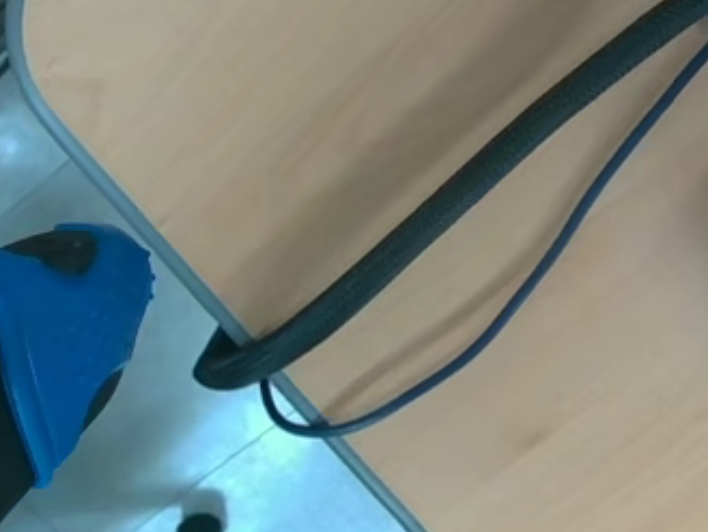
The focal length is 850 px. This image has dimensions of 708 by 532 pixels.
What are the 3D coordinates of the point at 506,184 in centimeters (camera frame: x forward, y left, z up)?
(36.3, -6.6, 3.6)

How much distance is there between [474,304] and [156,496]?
3.025 feet

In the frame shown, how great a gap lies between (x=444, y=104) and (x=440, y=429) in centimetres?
15.3

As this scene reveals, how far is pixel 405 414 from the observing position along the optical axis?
0.396m

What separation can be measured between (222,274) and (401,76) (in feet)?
0.369

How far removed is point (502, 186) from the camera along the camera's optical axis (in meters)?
0.363

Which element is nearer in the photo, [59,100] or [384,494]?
[59,100]

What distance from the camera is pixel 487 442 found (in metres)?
0.404

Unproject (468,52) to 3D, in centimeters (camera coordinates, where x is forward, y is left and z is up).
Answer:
(34.2, -4.7, 8.8)

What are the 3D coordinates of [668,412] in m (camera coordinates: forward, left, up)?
(0.407, -0.153, -0.071)

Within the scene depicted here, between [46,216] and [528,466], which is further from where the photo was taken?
[46,216]

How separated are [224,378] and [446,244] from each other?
0.113 meters

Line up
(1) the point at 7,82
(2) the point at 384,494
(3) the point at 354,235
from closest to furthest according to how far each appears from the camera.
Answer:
(3) the point at 354,235, (2) the point at 384,494, (1) the point at 7,82

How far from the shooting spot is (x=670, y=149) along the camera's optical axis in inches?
14.28

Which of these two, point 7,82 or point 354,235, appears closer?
point 354,235

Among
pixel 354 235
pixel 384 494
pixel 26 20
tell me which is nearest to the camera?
pixel 26 20

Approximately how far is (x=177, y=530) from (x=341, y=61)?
3.245 feet

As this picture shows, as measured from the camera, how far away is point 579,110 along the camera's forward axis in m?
0.328

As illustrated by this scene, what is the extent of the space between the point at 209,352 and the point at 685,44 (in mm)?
248

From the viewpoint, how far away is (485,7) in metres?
0.337

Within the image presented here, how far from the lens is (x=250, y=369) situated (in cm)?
36.6

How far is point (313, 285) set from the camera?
14.55 inches

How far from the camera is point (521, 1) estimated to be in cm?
33.7
